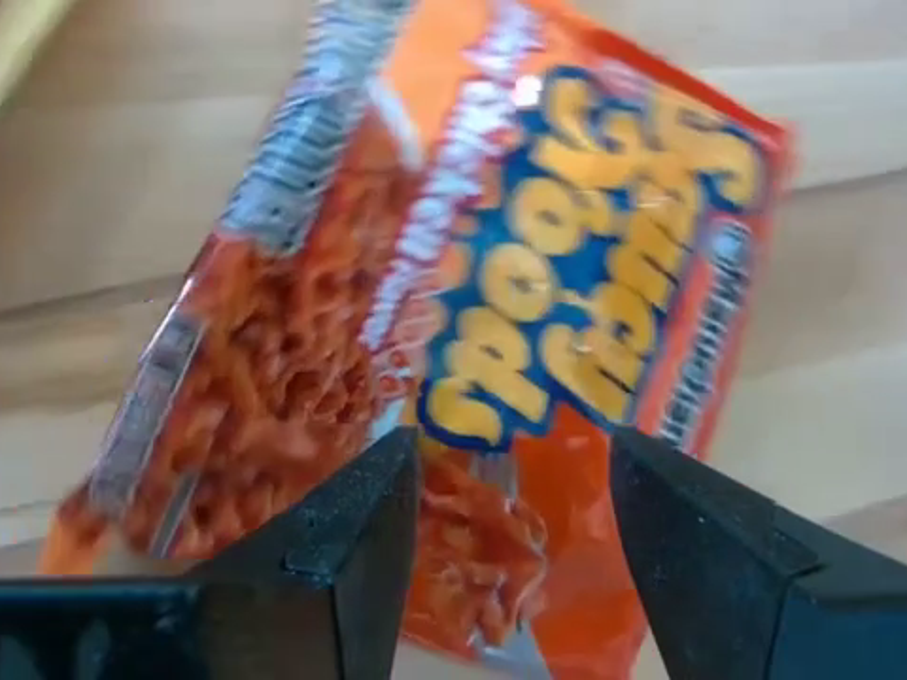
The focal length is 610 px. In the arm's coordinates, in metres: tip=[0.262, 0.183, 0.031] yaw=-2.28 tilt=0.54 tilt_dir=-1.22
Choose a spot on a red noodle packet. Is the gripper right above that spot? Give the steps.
Red noodle packet: at (475, 301)
Spot straight below the gripper: (517, 452)
Offset right in the picture ≈ -0.009 m
Offset up in the picture ≈ 0.026 m
Picture right, in the arm's axes = (cos(yaw), sin(yaw)) = (cos(-2.28), sin(-2.28)) = (-0.651, -0.759)
Picture up, in the arm's axes = (-sin(yaw), cos(yaw)) = (0.759, -0.651)
Move = offset right × picture right + offset up × picture up = -0.009 × (-0.651, -0.759) + 0.026 × (0.759, -0.651) = (0.026, -0.010) m
Target = tip + move = (0.262, 0.183) + (0.026, -0.010) = (0.288, 0.173) m
Distance to move = √(0.026² + (-0.010)²) = 0.028 m
Lined up (within 0.02 m)? 0.028 ≥ 0.02, so no
